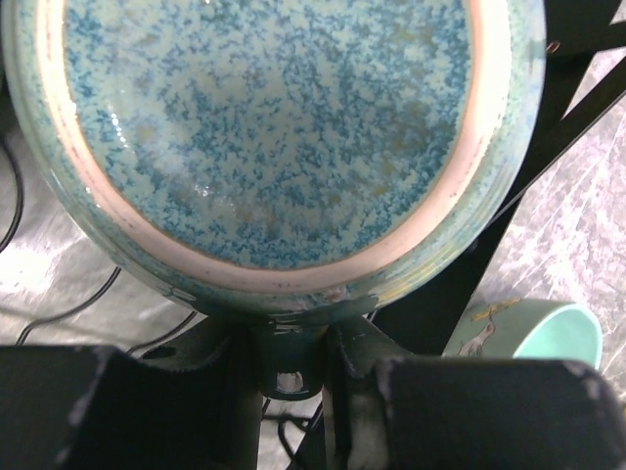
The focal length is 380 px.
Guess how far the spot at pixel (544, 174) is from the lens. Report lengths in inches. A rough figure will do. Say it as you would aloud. ten inches
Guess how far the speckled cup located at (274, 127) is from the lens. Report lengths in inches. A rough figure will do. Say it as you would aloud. three inches
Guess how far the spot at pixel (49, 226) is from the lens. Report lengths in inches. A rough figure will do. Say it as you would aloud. six inches
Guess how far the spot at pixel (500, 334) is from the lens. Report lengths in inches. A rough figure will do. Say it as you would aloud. eight inches
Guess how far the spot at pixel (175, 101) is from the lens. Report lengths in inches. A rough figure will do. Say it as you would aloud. three inches
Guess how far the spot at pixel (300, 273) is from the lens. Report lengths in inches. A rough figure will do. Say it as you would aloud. three inches
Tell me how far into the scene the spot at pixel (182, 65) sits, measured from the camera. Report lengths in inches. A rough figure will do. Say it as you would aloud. three inches
